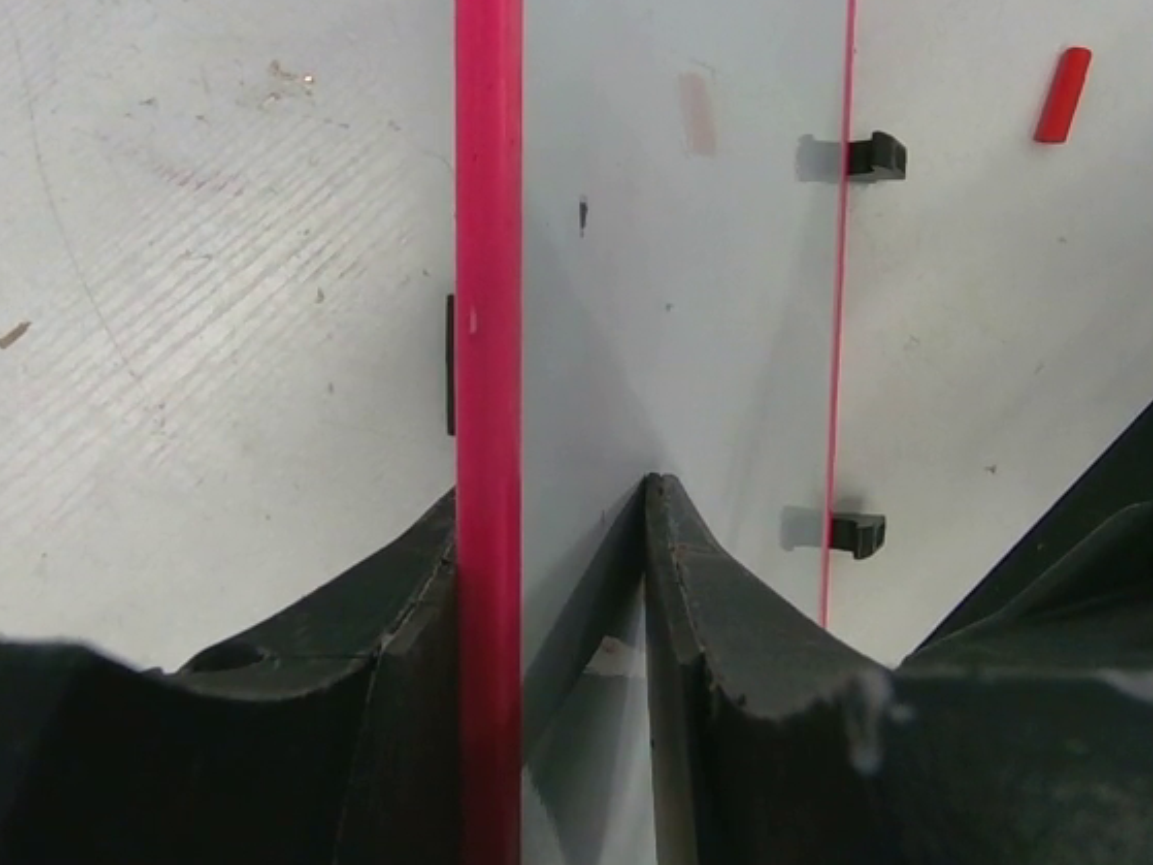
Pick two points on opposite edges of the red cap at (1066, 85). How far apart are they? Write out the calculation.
True span ≈ 4.3 cm
Edges: (1048, 144), (1079, 46)
Span in the image = √((1079 - 1048)² + (144 - 46)²) = 103 px
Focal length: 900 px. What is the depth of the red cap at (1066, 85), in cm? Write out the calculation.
Distance from the camera = focal length · true span / span in the image = 900 · 4.3 / 103 = 37.6 cm
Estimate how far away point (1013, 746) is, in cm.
3.2
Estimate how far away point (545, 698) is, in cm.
11.3
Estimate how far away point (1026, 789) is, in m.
0.031
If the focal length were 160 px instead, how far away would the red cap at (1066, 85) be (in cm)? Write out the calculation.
Distance from the camera = focal length · true span / span in the image = 160 · 4.3 / 103 = 6.7 cm
